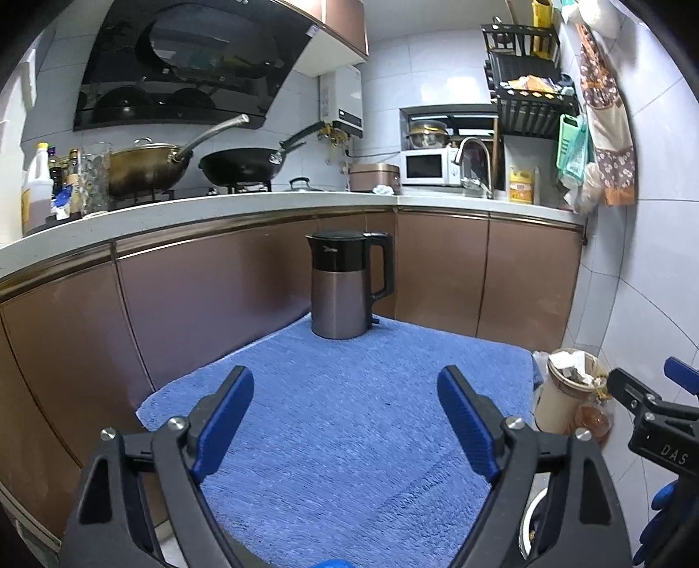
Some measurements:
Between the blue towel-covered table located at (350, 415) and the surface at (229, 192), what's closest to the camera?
The blue towel-covered table located at (350, 415)
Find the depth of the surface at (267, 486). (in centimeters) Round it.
26 cm
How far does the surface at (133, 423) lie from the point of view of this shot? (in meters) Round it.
0.37 m
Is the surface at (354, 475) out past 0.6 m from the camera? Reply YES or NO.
NO
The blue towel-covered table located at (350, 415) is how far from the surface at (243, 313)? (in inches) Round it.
14 in
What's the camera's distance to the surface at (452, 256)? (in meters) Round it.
1.17 m
